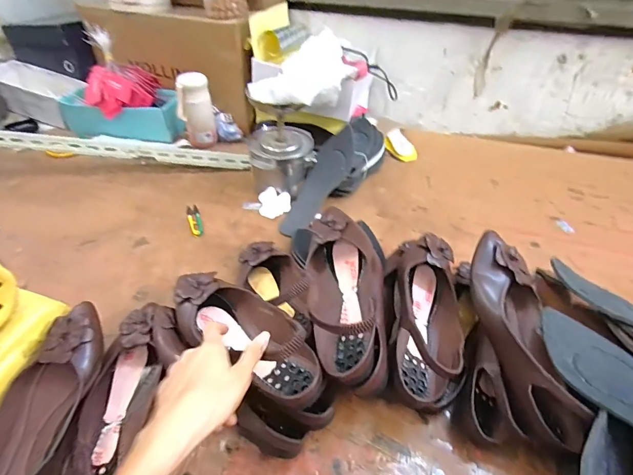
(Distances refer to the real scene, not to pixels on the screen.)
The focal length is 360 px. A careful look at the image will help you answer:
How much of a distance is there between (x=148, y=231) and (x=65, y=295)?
0.188 meters

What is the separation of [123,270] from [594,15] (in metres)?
1.128

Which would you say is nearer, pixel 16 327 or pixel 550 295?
pixel 16 327

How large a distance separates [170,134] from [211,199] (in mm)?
282

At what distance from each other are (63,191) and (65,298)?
0.371 m

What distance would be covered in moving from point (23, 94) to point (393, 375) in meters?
1.173

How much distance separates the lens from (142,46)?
0.999 meters

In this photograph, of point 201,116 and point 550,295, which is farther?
point 201,116

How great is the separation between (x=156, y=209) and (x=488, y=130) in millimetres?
922

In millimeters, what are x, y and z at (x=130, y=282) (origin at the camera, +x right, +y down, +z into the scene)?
(-323, 78, 628)

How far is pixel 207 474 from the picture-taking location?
416 millimetres

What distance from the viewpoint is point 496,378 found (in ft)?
1.420

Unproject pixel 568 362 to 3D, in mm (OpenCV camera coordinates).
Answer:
(292, 145, 419)

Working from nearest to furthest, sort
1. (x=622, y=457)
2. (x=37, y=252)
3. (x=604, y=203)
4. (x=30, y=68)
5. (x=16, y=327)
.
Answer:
(x=622, y=457)
(x=16, y=327)
(x=37, y=252)
(x=604, y=203)
(x=30, y=68)

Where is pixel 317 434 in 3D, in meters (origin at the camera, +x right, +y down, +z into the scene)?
(0.001, 0.245, 0.449)

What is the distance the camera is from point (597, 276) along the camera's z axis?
65.3cm

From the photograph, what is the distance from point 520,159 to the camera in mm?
942

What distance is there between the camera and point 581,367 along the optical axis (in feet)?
1.354

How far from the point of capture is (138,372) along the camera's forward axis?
505 mm

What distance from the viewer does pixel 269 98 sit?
0.667 meters

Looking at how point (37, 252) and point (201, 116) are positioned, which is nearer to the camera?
point (37, 252)

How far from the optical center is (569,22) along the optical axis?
83.6 centimetres

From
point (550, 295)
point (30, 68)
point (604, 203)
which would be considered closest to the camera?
point (550, 295)
